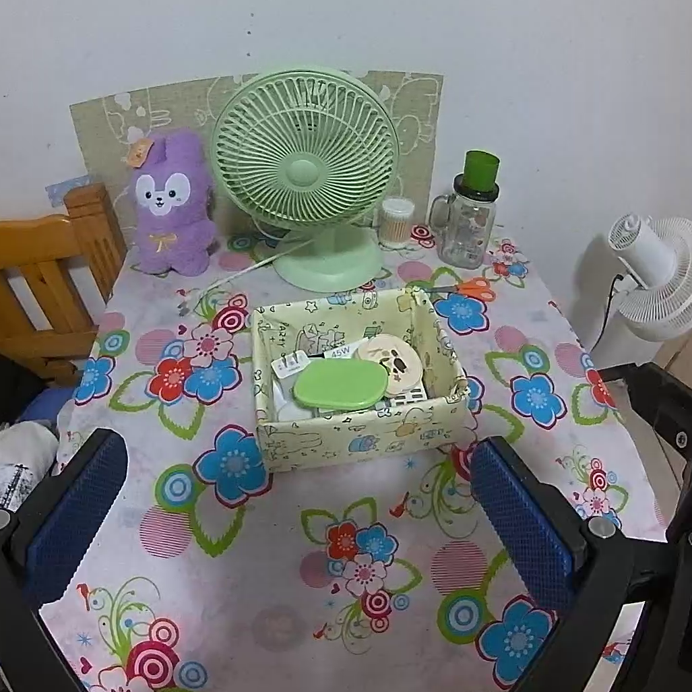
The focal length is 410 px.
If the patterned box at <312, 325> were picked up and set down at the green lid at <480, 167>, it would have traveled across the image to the right.
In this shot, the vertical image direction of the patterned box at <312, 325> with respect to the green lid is down.
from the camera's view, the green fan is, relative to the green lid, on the left.
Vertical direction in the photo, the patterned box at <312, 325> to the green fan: up.
